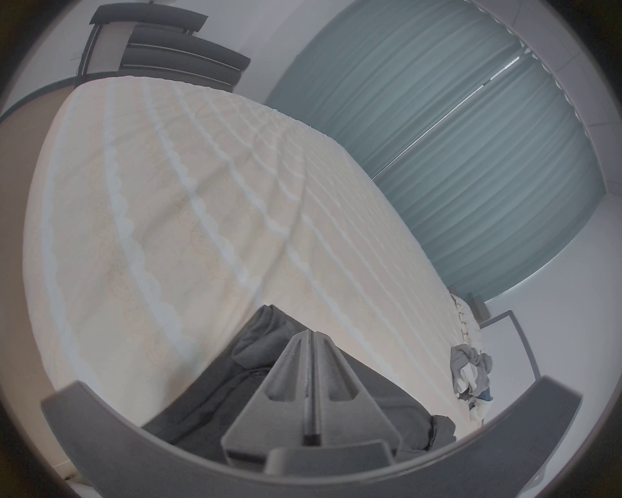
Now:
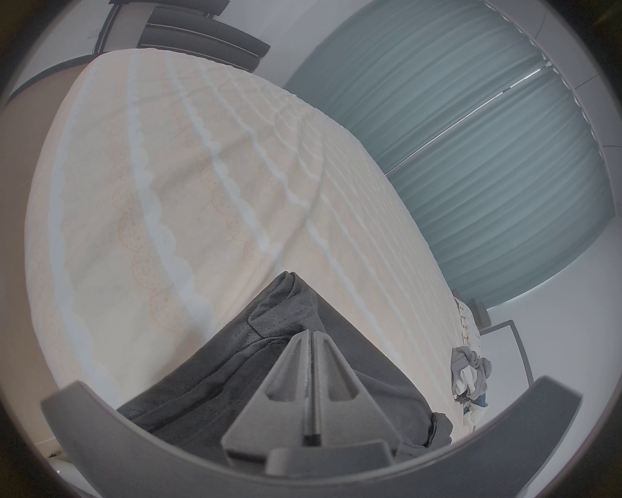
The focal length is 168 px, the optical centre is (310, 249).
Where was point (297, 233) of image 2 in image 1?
[277, 262]
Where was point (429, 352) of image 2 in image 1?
[425, 357]
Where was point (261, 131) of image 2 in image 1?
[239, 156]
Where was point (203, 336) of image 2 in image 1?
[193, 371]
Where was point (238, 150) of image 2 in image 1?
[214, 182]
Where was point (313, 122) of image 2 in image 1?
[295, 136]
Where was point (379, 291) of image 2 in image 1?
[366, 306]
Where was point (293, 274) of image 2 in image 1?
[271, 307]
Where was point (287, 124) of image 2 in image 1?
[267, 143]
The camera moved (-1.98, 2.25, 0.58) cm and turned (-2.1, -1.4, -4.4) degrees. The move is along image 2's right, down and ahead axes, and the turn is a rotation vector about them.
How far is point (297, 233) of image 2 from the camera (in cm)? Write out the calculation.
Same point in image 1: (277, 262)
Lens distortion: small
Without the rotation = (277, 262) rotated by (2.1, 1.4, 4.4) degrees = (281, 253)
Disparity in y = 253 − 233 = 20 px
Pixels from centre = 253 − 249 = 4 px
Depth = (focal length × move down − pixels from centre × move ahead) ÷ disparity = (168 × 2.25 − 4 × 0.58) ÷ 20 = (378 − 2.32) ÷ 20 = 375.68 ÷ 20 = 18.8 cm
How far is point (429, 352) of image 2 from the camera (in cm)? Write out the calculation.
Same point in image 1: (425, 357)
Lens distortion: too large to triangulate
Estimated depth ≈ 30.9 cm
